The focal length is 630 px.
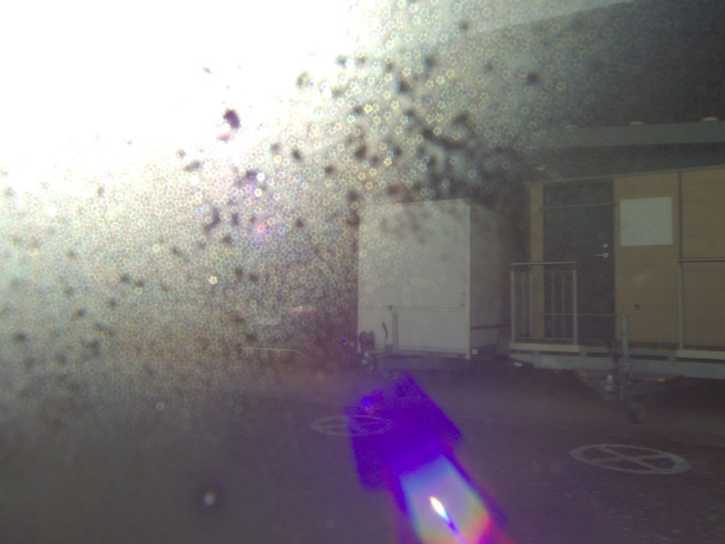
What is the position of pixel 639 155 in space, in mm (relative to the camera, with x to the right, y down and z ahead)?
(3327, -1352, 7964)

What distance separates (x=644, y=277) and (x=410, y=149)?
8809 millimetres

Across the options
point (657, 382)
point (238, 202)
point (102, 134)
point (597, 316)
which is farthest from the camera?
point (238, 202)

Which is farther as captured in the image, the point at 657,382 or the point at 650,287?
the point at 650,287

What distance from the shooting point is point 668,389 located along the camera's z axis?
665 centimetres

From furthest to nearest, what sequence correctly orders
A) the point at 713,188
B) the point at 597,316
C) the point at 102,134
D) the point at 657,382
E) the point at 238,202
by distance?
the point at 238,202 > the point at 102,134 > the point at 597,316 > the point at 713,188 > the point at 657,382

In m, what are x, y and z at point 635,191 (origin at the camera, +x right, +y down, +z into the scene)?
(3.27, -0.95, 7.95)

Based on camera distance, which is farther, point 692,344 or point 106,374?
point 106,374

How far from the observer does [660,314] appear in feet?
25.7

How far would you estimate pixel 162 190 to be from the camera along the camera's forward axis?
71.6 feet

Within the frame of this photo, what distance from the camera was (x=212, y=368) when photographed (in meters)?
10.0

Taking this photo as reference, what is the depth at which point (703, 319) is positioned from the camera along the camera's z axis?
7590mm

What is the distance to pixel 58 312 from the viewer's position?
12.1 meters

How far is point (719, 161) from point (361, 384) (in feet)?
16.4

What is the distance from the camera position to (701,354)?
22.0ft

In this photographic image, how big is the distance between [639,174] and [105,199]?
20.8 meters

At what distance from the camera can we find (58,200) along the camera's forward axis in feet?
78.1

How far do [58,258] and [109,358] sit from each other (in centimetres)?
240

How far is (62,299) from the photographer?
481 inches

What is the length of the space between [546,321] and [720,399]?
2163mm

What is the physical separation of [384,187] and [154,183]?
7605 mm

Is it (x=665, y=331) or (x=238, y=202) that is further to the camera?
(x=238, y=202)

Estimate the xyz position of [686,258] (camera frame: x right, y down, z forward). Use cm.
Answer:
(374, -15, 770)
